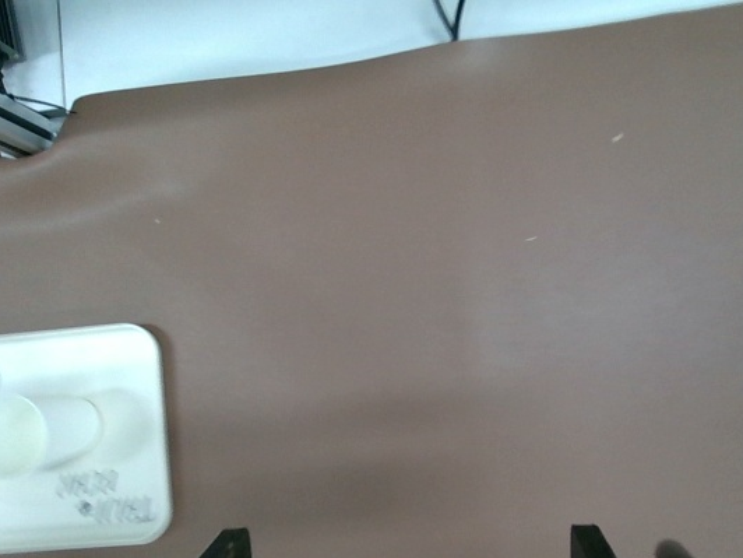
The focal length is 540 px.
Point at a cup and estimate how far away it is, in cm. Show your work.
Location: (43, 432)
Edge pixels: (48, 396), (48, 467)
Apparent size = 467 - 396 = 71 px
Actual size ≈ 6.7 cm
Depth = focal length · actual size / apparent size = 540 · 6.7 / 71 = 51.0 cm
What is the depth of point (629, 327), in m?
0.506
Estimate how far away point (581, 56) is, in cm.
51.9
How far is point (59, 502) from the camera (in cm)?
55.3
